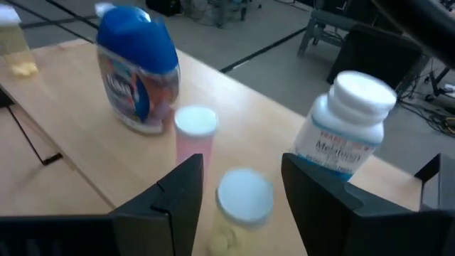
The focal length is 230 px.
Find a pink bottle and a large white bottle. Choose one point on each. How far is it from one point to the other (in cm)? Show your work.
Pink bottle: pixel (193, 128), depth ≈ 13.1 cm
Large white bottle: pixel (345, 131), depth ≈ 15.6 cm
Gap in the image plane ≈ 9.8 cm
Depth gap = 15.6 − 13.1 = 2.5 cm
Distance = √(gap in the image plane² + depth gap²) = √(9.8² + 2.5²) = 10.1 cm
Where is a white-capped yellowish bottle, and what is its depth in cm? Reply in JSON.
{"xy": [243, 193], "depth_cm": 10.4}
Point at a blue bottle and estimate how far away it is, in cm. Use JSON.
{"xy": [136, 67], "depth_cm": 15.8}
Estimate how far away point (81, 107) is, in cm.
21.7
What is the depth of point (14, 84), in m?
0.227
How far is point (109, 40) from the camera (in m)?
0.156
